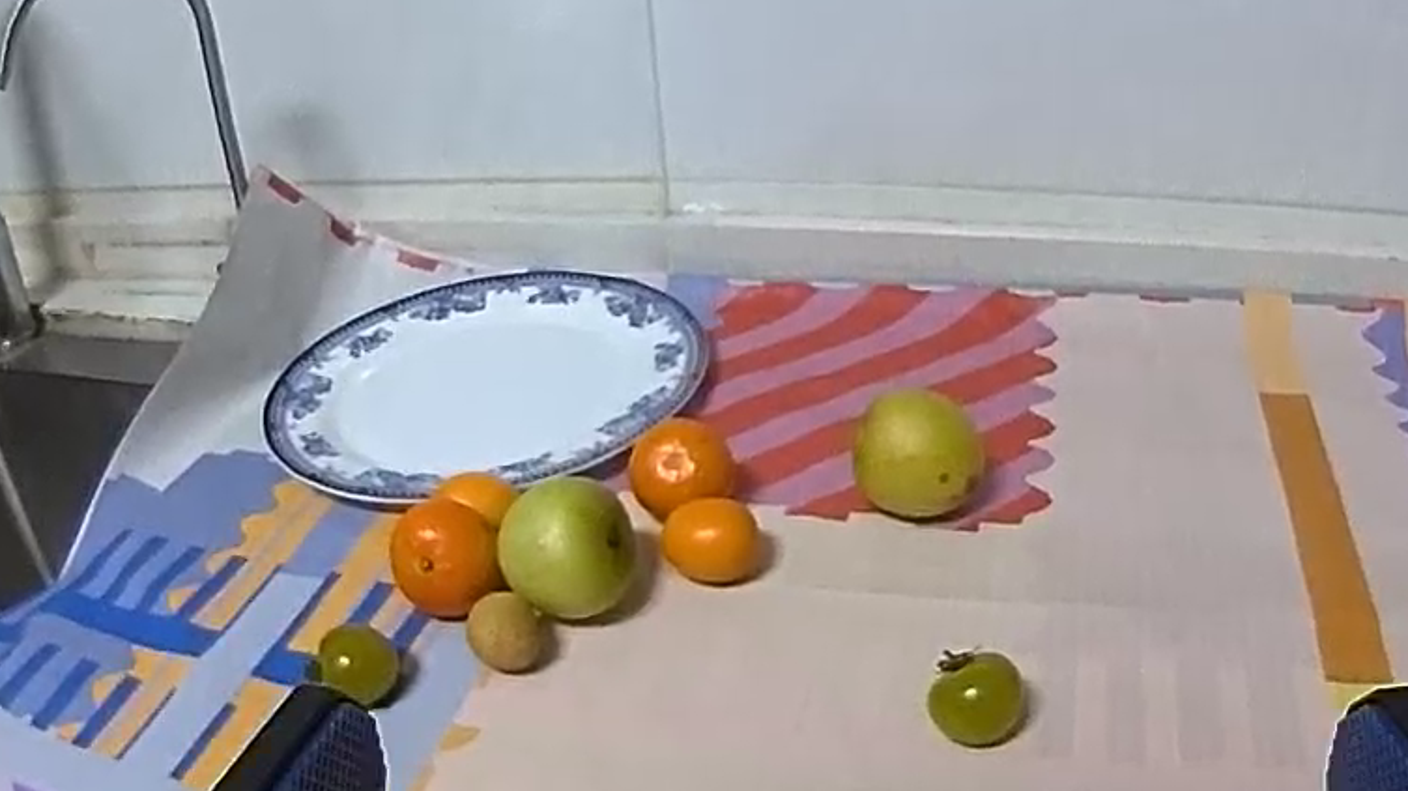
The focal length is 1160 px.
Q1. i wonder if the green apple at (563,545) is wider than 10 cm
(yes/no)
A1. no

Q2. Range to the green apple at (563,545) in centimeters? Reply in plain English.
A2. Depth: 37.4 cm.

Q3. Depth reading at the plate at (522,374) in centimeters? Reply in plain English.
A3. The depth is 54.9 cm.

